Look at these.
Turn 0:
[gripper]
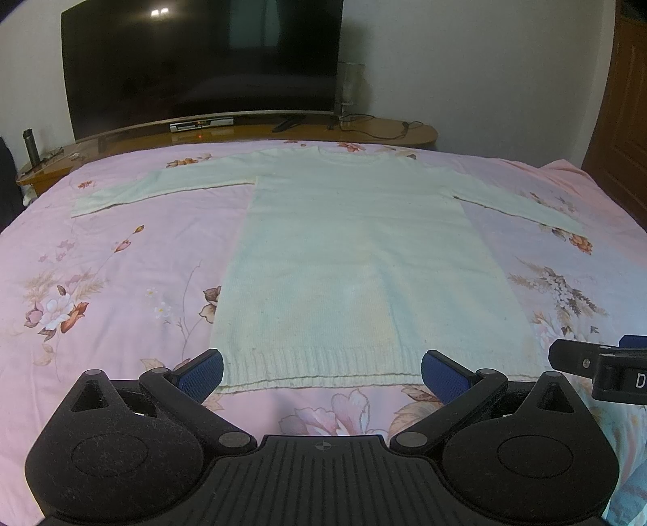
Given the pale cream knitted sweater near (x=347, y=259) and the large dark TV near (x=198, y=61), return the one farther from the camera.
The large dark TV

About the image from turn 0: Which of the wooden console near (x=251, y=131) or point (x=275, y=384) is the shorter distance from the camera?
Point (x=275, y=384)

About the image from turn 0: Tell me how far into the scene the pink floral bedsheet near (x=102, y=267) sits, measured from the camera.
0.317m

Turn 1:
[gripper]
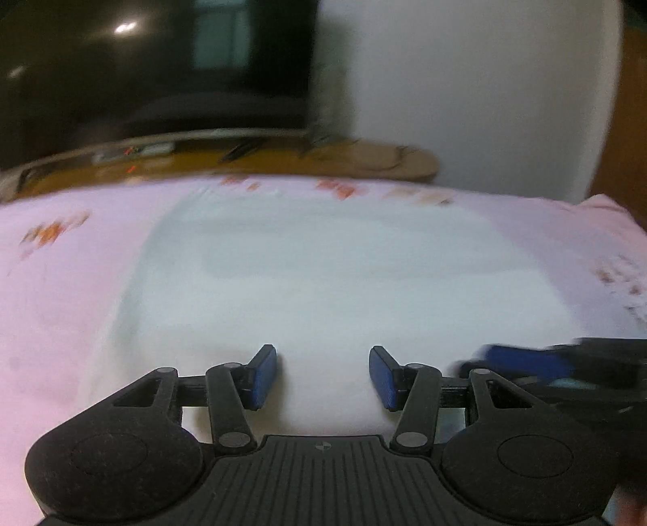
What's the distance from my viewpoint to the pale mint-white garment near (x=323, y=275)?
0.233m

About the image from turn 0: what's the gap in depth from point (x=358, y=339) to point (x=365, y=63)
0.818m

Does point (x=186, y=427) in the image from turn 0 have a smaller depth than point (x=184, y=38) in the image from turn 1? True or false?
True

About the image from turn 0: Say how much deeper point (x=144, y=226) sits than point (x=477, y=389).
0.303m

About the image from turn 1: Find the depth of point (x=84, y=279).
0.194m

